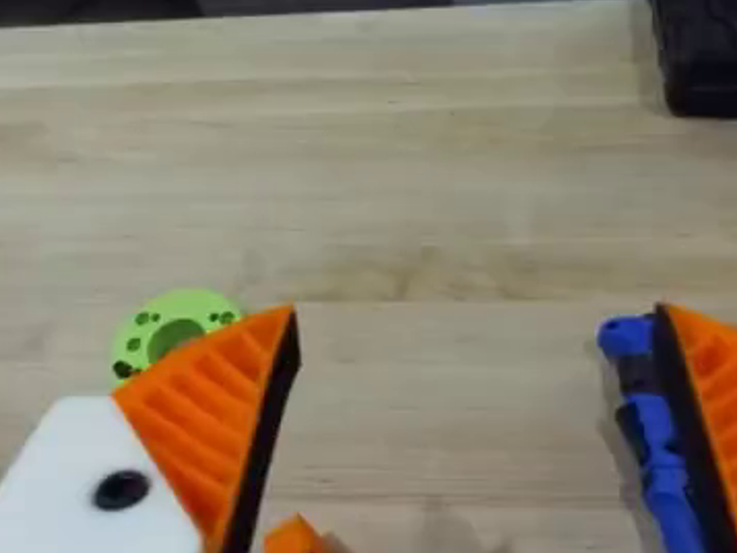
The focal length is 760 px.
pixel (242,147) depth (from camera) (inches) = 24
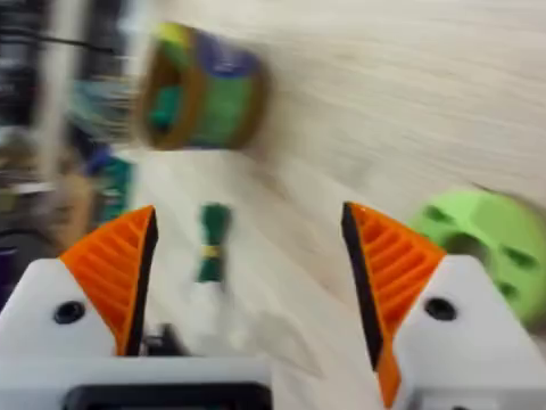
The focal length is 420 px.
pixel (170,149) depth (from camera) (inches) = 18
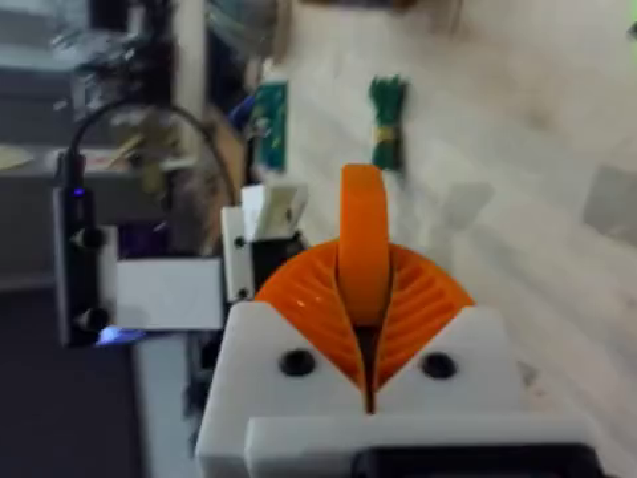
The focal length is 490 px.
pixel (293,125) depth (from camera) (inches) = 31
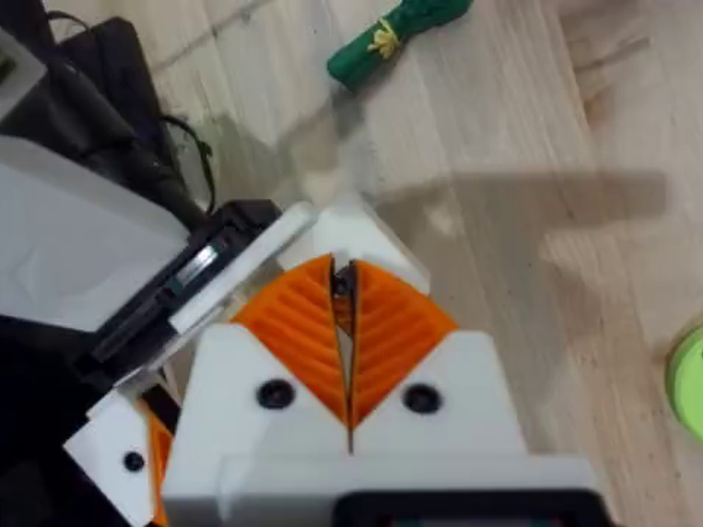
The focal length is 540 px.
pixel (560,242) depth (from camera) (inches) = 14
